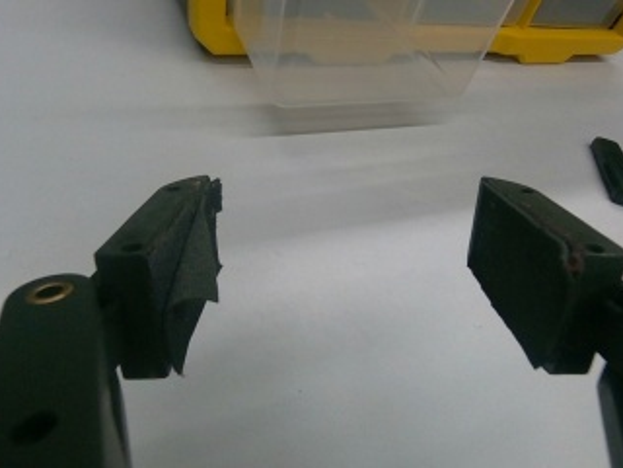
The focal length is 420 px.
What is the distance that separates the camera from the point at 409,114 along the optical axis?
0.26 metres

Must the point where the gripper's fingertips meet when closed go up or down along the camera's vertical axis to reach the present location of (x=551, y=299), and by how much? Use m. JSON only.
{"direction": "down", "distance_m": 0.017}

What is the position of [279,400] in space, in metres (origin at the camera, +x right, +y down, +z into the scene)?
(-0.010, 0.053, 0.134)

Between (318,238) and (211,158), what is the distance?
0.214 feet

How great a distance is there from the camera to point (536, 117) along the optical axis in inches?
11.55

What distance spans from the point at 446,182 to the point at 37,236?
0.19 metres

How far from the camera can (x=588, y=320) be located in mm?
77

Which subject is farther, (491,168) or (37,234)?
(491,168)

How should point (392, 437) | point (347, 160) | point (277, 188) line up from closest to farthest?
point (392, 437) < point (277, 188) < point (347, 160)

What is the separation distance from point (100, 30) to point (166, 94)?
75 millimetres

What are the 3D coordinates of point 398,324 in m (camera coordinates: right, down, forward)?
(0.033, 0.035, 0.161)

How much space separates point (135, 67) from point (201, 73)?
0.04 m

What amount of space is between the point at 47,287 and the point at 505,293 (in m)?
0.09

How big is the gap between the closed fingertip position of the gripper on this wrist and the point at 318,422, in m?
0.07

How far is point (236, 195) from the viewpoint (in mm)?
187

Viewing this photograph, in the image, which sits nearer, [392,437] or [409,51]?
[392,437]

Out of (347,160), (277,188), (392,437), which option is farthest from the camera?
(347,160)

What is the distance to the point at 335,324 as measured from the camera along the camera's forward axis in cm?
15.6

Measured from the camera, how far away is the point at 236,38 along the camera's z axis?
0.781ft

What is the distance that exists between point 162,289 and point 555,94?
1.151 feet

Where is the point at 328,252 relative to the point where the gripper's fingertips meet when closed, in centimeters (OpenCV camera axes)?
(-0.1, 1.2, 6.9)

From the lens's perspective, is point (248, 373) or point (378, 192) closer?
point (248, 373)

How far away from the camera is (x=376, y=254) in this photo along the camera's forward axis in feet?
0.59

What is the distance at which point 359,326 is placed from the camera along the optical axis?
0.16 metres

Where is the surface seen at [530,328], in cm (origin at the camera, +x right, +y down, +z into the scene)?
(4.5, 2.0, 8.6)

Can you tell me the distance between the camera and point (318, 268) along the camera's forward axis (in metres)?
0.17

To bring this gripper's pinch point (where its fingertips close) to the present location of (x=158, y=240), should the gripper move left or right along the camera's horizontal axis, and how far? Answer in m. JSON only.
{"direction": "left", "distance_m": 0.036}
